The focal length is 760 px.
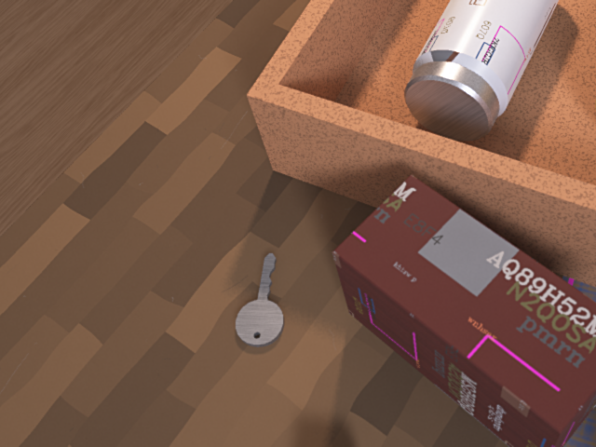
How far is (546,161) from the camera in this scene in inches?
18.02

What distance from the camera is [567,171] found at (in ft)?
1.481

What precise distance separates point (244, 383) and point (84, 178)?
7.41 inches

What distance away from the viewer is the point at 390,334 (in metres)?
0.397

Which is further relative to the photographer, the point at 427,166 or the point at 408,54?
the point at 408,54

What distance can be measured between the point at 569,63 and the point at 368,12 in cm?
13.7

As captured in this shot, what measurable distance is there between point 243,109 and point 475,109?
0.165m

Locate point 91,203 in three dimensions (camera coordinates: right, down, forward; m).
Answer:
(-0.134, -0.013, 0.504)

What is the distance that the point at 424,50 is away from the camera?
1.484 ft

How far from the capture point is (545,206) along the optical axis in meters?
0.374

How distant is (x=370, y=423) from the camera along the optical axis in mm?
400

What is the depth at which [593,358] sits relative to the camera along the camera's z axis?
0.320 m

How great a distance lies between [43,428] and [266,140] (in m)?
0.208

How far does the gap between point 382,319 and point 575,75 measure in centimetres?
22.2

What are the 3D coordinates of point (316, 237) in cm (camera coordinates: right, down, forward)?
(1.1, 0.8, 46.3)

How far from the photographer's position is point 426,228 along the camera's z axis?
366 mm

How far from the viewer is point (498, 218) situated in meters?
0.405

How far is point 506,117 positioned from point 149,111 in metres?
0.243

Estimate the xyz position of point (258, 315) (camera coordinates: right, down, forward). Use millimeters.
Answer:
(-23, 53, 439)
